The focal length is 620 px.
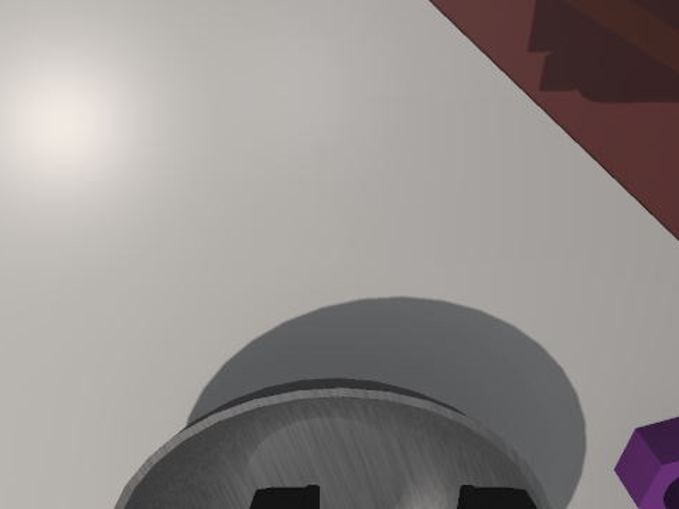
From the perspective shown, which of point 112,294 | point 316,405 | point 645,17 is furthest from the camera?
point 316,405

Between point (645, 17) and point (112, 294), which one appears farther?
point (112, 294)

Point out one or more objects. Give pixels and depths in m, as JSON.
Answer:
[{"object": "nut", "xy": [676, 455], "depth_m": 0.238}]

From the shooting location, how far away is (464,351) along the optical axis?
0.767 ft

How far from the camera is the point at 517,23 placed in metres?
0.19

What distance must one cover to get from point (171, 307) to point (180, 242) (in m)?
0.03

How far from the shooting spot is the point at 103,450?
243mm

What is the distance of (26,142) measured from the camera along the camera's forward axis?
7.45 inches

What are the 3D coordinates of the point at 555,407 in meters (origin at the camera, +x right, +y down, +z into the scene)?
(0.085, 0.060, 0.248)

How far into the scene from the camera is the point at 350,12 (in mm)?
180

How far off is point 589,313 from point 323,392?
0.11 metres

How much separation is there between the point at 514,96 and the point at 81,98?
13.3 centimetres

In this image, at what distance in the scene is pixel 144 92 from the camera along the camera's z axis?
0.19 metres

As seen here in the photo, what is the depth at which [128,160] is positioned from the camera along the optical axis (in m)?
0.19

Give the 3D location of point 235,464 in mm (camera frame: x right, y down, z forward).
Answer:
(-41, 83, 245)

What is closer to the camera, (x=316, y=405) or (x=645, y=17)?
(x=645, y=17)

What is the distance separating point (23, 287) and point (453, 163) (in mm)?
152

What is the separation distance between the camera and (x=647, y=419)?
0.832 ft
